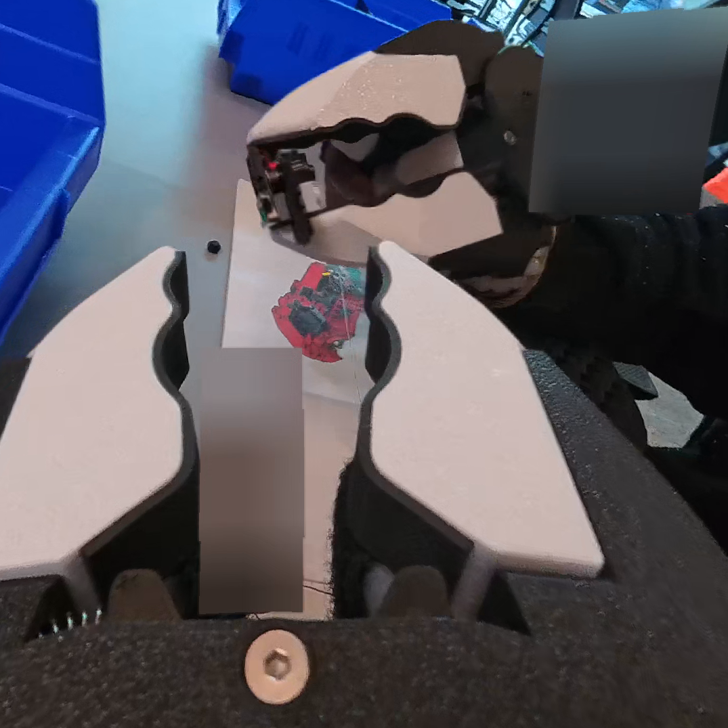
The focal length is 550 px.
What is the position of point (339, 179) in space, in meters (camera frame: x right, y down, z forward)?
(-0.011, -0.081, 0.230)

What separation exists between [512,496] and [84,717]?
5.2 centimetres

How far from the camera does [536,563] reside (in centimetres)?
7.0

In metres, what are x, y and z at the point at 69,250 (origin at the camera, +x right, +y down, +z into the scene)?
(-0.142, -0.055, 0.240)

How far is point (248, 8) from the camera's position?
0.383 m

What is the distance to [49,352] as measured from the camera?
0.087 metres

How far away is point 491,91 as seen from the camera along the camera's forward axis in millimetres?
203

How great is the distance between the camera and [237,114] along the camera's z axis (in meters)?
0.418

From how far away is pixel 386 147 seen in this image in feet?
0.696

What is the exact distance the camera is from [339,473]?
8.72 inches

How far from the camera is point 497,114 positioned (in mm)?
205

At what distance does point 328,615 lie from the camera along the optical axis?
0.630 feet

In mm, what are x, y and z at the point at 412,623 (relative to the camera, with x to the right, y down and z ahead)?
(4, 24, 58)
